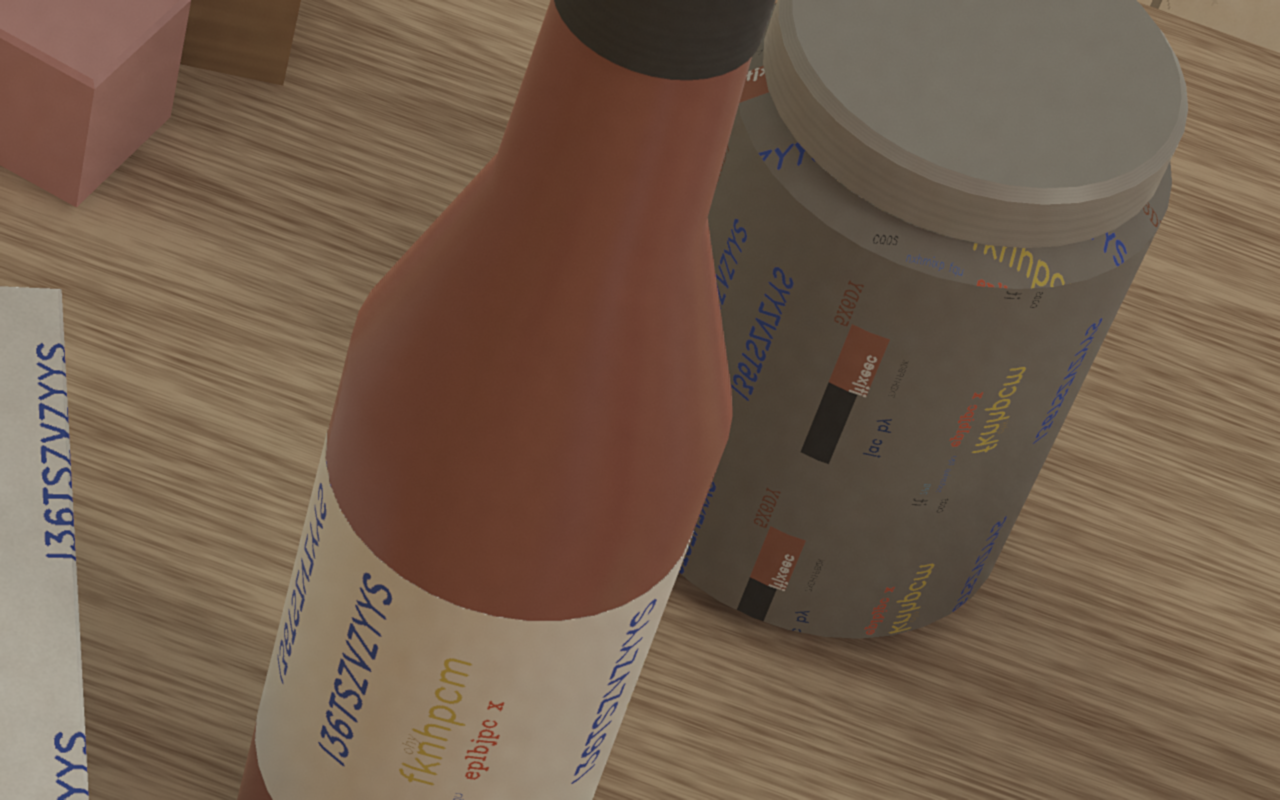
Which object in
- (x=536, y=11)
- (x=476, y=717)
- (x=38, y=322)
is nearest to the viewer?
(x=476, y=717)

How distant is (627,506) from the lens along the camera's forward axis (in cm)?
49.4

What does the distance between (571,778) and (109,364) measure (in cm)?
17.5

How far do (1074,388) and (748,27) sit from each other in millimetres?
209

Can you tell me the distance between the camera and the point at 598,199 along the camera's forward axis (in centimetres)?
46.3

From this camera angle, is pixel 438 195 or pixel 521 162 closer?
pixel 521 162

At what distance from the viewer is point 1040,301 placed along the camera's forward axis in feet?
1.96

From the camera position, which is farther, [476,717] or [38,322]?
[38,322]

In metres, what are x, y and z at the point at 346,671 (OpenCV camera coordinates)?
(-0.047, 0.043, 0.530)

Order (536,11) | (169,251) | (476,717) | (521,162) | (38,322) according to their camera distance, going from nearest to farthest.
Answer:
(521,162) < (476,717) < (38,322) < (169,251) < (536,11)

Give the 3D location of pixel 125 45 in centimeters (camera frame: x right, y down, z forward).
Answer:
(-10.6, -7.3, 68.8)

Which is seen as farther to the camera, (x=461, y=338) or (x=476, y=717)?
(x=476, y=717)

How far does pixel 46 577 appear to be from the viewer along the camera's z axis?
1.842 ft

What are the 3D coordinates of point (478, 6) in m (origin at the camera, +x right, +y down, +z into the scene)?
(-0.038, -0.092, 0.779)

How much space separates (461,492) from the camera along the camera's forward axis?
490 millimetres

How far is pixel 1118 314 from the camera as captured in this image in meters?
0.76

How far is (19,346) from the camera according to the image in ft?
1.95

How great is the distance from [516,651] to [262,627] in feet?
0.46

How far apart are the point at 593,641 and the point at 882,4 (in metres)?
0.15

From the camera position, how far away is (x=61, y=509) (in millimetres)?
572

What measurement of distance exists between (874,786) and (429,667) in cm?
15.7

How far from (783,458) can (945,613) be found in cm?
6.3

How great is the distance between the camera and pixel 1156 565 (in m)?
0.71
